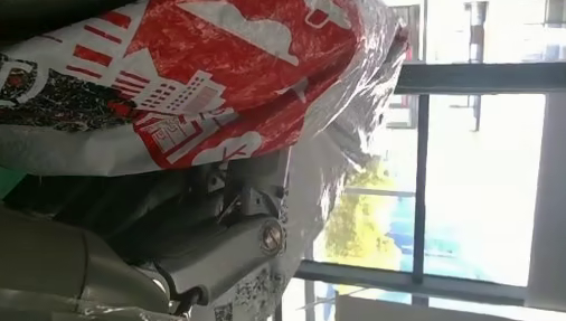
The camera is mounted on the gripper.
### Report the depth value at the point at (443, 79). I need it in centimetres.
223.0 centimetres.

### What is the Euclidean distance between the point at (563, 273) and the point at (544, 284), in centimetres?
8.8 centimetres.

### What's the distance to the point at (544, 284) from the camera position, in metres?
2.159 metres.

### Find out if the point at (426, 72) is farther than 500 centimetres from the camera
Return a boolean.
False

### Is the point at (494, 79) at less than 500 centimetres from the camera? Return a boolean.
True

